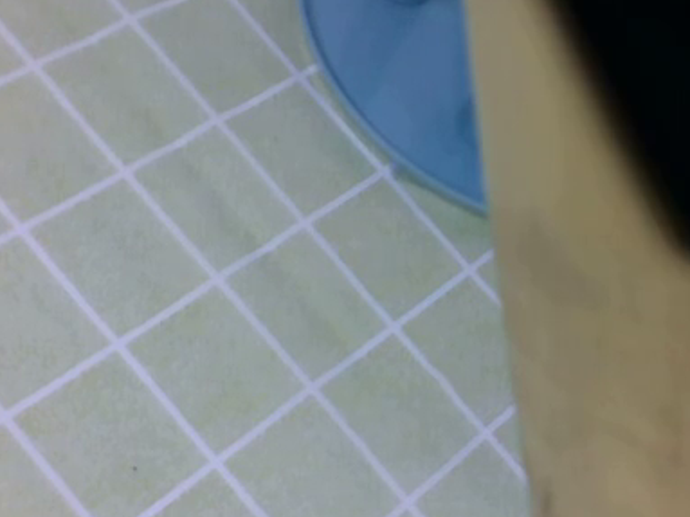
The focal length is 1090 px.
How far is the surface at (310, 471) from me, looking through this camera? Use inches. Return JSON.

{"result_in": 12.2}

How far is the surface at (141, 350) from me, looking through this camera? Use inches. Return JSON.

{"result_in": 12.3}

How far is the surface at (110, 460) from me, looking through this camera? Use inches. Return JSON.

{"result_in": 11.7}

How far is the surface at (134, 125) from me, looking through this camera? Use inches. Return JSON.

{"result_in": 13.5}

